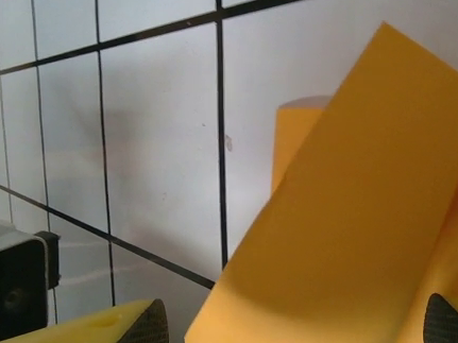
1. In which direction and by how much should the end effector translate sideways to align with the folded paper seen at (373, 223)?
16 mm right
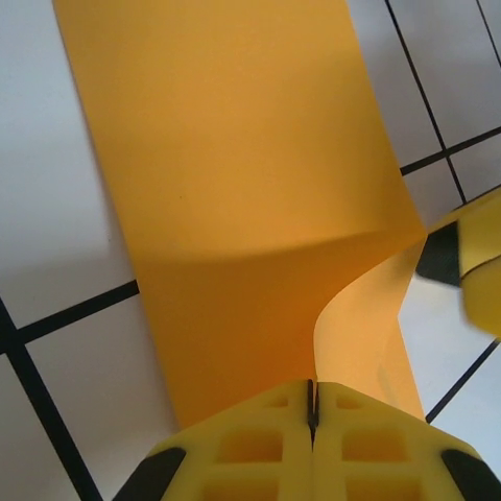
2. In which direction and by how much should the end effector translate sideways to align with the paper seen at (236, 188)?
26 mm left
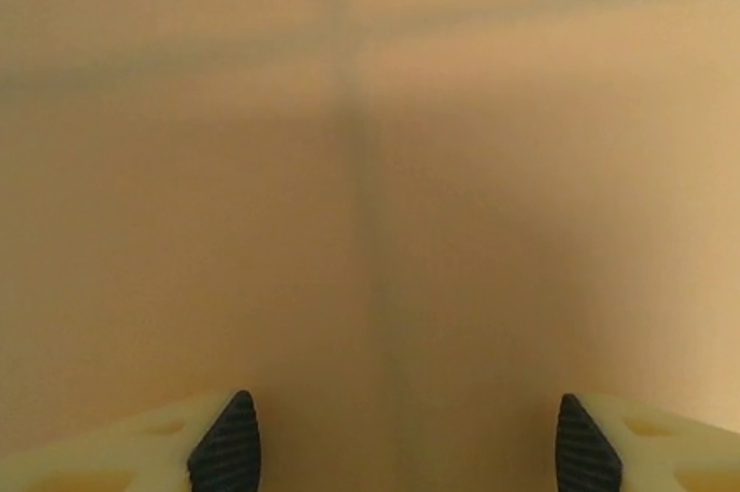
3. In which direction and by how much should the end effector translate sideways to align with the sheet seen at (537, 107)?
19 mm right
